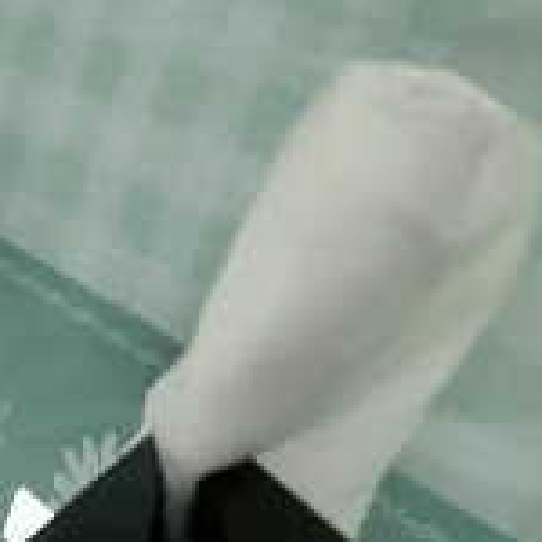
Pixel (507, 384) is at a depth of 39 cm.
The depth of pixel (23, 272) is 60 cm.
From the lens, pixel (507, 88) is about 39 cm away.
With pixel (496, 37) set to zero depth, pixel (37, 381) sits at 19 cm.
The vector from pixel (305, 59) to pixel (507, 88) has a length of 11 cm.
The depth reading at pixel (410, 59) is 42 cm.
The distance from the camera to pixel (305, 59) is 45 cm.
